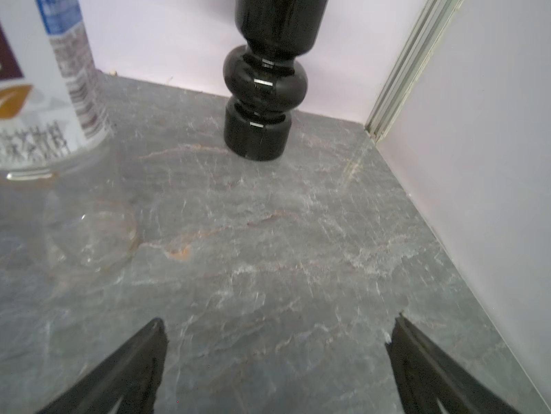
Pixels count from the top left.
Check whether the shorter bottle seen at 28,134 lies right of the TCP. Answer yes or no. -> no
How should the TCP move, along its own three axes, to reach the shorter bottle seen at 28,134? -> left by 0.102 m, up by 0.068 m, forward by 0.032 m
